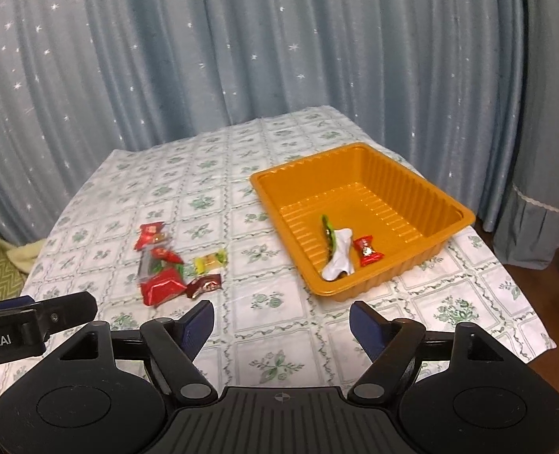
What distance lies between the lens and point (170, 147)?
34.43 inches

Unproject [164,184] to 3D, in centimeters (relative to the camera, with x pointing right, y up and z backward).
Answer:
(-26.8, 10.0, -65.3)

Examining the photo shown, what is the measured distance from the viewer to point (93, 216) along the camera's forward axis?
610 millimetres

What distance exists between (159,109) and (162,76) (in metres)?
0.122

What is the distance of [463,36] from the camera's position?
33.37 inches

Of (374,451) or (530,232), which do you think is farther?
(530,232)

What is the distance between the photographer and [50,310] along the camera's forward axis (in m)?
0.119

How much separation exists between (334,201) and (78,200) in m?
0.701

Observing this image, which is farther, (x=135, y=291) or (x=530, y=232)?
(x=530, y=232)

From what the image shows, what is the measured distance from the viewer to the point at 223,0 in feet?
2.280

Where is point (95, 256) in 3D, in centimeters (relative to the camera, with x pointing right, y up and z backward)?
(-35.3, -5.4, -48.8)

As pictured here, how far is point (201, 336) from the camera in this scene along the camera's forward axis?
0.350 ft

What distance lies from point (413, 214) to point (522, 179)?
106.2cm

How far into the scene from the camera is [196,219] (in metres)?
0.518

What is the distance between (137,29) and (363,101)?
843mm

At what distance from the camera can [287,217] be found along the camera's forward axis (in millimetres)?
474

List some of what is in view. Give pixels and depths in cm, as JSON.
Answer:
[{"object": "yellow candy", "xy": [212, 260], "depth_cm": 41.0}, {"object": "large red packet", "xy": [162, 285], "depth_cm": 36.4}, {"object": "orange tray", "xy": [433, 195], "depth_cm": 35.1}, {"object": "small red candy", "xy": [368, 251], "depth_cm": 36.1}, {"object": "dark red candy", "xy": [203, 285], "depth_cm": 37.3}]

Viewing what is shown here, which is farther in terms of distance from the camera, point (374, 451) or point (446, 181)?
point (446, 181)
